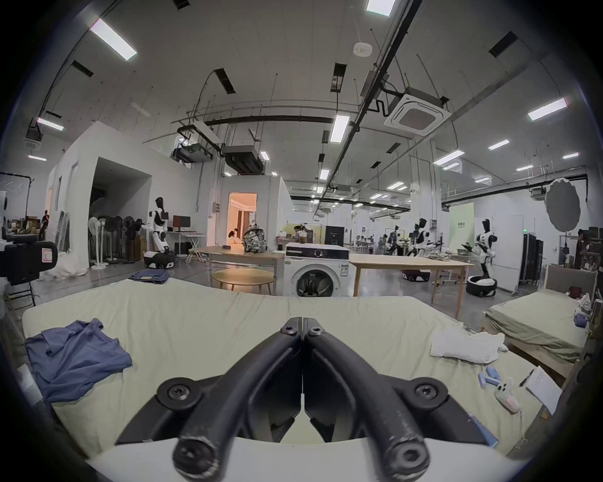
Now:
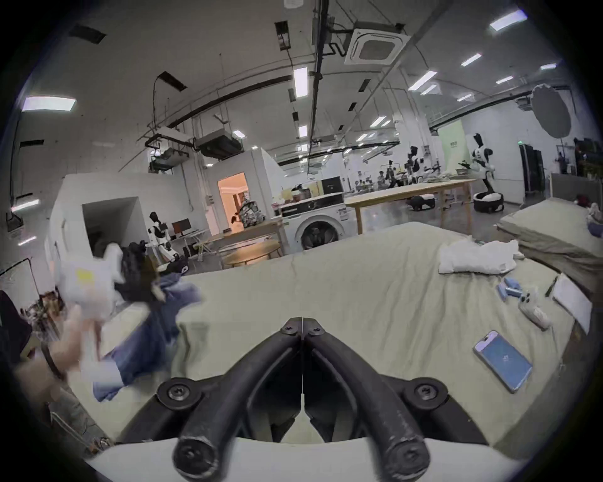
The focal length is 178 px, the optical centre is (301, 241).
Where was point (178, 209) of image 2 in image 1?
[184, 204]
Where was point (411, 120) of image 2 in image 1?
[427, 192]
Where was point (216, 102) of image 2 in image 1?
[256, 119]
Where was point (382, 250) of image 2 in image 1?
[378, 319]
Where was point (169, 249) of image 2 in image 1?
[162, 239]
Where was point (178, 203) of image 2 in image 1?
[186, 199]
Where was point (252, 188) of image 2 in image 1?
[260, 212]
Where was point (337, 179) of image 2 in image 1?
[341, 229]
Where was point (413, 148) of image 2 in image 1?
[422, 220]
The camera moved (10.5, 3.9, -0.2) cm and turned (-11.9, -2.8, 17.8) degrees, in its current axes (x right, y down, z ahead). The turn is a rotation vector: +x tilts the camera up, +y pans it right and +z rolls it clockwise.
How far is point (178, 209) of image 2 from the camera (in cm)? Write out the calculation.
In image 1: (184, 204)
Lens distortion: too large to triangulate
Depth by eye ≈ 523.4 cm
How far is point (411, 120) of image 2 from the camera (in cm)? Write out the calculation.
In image 1: (427, 192)
Lens distortion: too large to triangulate
Depth by eye ≈ 468.8 cm
